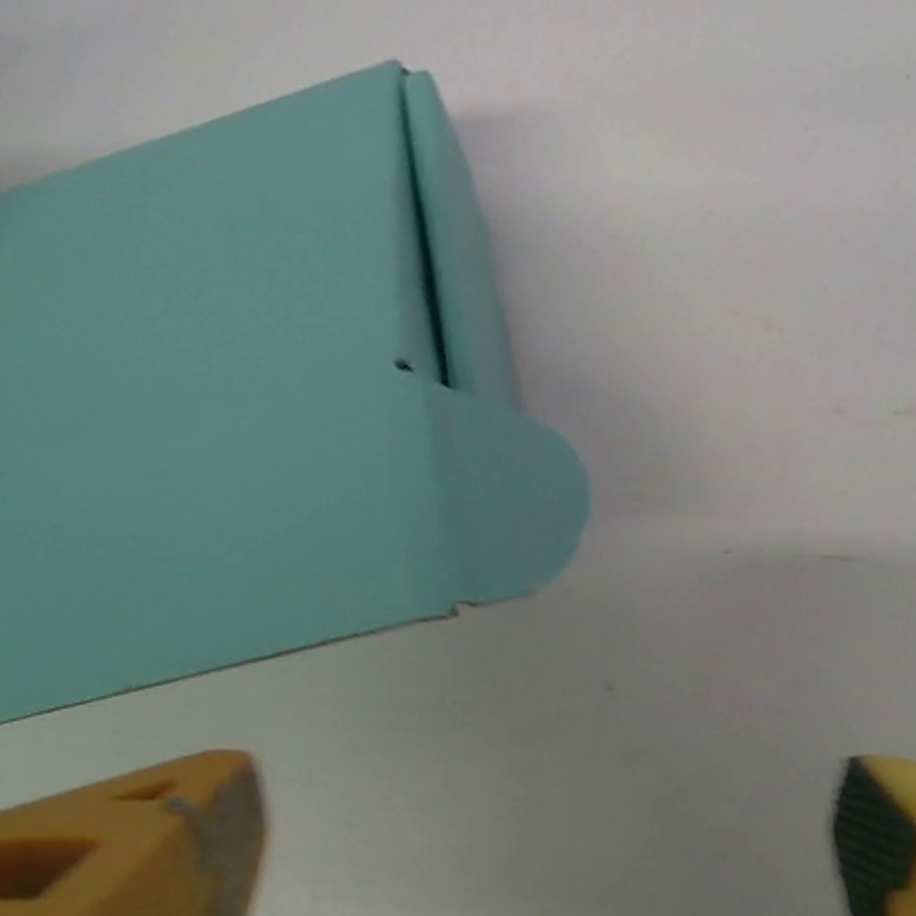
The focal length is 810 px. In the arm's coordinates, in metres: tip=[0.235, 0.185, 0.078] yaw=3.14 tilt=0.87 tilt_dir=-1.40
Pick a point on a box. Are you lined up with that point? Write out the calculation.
Box: at (168, 456)
Spot straight below the gripper: (625, 815)
Error right in the image ≈ -0.074 m
Error up in the image ≈ 0.061 m
Image right, in the arm's axes = (cos(yaw), sin(yaw)) = (cos(3.14), sin(3.14)) = (-1.000, 0.002)
Image up, in the arm's axes = (-sin(yaw), cos(yaw)) = (-0.002, -1.000)
Move = error right × image right + error up × image up = -0.074 × (-1.000, 0.002) + 0.061 × (-0.002, -1.000) = (0.074, -0.061) m
Goal = tip + move = (0.235, 0.185) + (0.074, -0.061) = (0.309, 0.124) m
Length of the move = √(0.074² + (-0.061)²) = 0.096 m
Lined up (within 0.02 m)? 0.096 ≥ 0.02, so no
